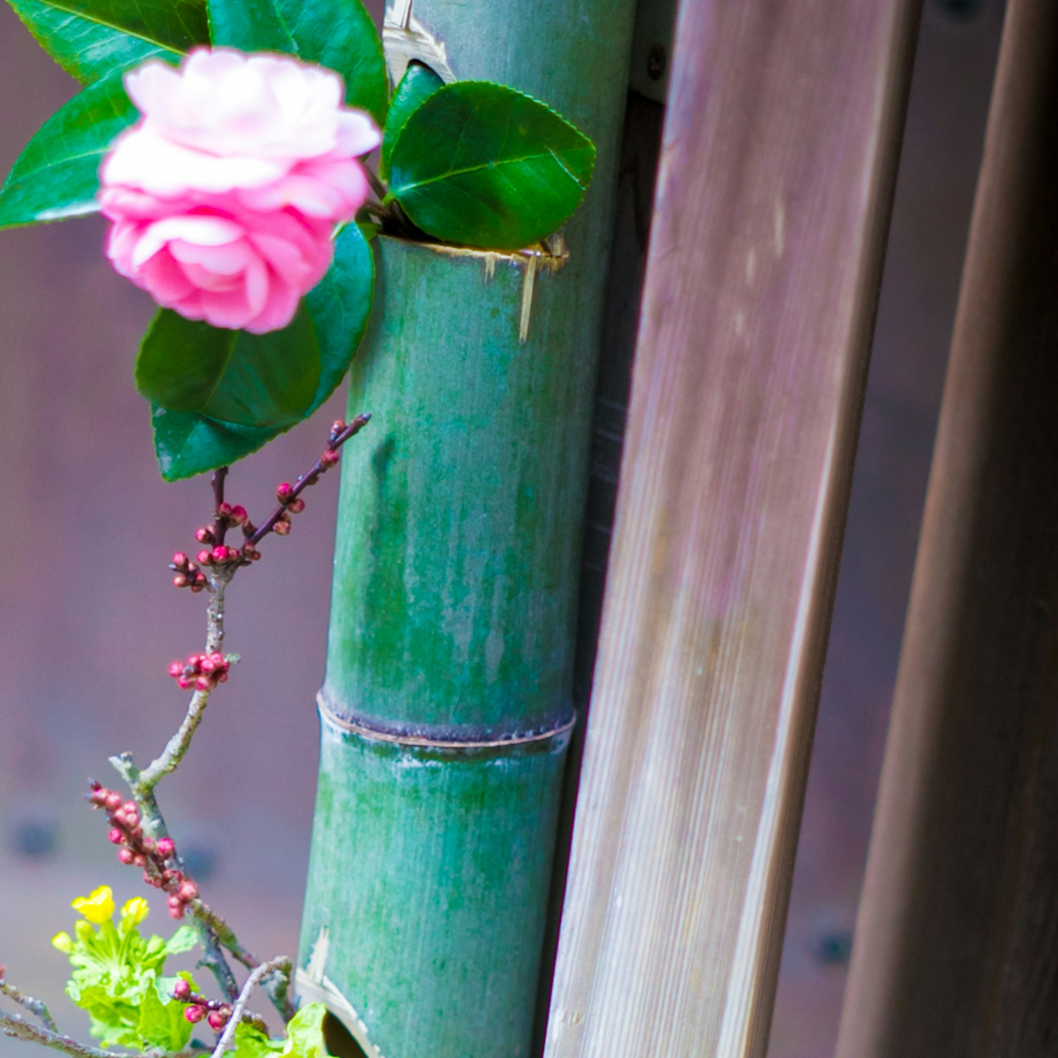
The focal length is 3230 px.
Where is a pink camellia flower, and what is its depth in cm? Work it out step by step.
Pixel: (233, 184)
Edge pixels: (186, 316), (281, 58)
Apparent span = √((281 - 186)² + (316 - 58)²) = 275 px
True span ≈ 6.6 cm
Distance = focal length · true span / apparent span = 3230 · 6.6 / 275 = 77.5 cm
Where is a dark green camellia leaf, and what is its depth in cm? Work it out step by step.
Pixel: (253, 369)
Edge pixels: (155, 440), (374, 280)
Apparent span = √((374 - 155)² + (440 - 280)²) = 271 px
True span ≈ 7.1 cm
Distance = focal length · true span / apparent span = 3230 · 7.1 / 271 = 84.6 cm
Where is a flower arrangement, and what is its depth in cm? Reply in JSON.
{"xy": [174, 1022], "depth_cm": 93.7}
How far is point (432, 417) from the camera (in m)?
0.886
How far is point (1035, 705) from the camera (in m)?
1.057
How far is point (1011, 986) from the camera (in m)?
1.082
